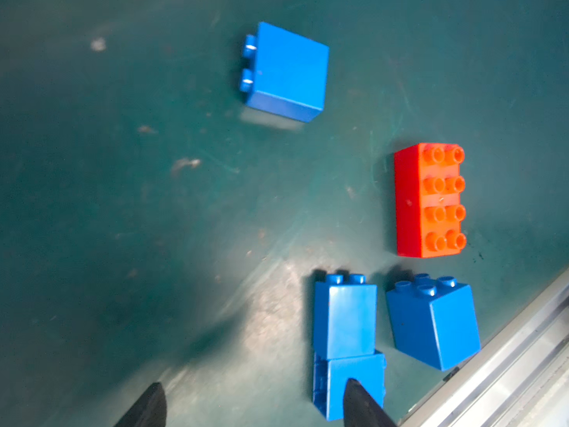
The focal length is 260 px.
Which direction should the square blue lego at x=284, y=73 be nudged, right or left, to bring it sideways toward the single blue lego at x=434, y=328 in the picture? right
Suppose the square blue lego at x=284, y=73 stays put and the oblong red lego at x=428, y=201 is blown toward it. Would the oblong red lego at x=428, y=201 drift to the right in the photo? no
Suppose the picture were reflected as in a mirror. Where would the gripper sit relative to the oblong red lego at x=428, y=201, left or right? right
If the image is read out row by row starting from the top, is the single blue lego at x=434, y=328 reached after the oblong red lego at x=428, y=201? yes
After flipping this image so top swaps with bottom, is the single blue lego at x=434, y=328 on the left or right? right
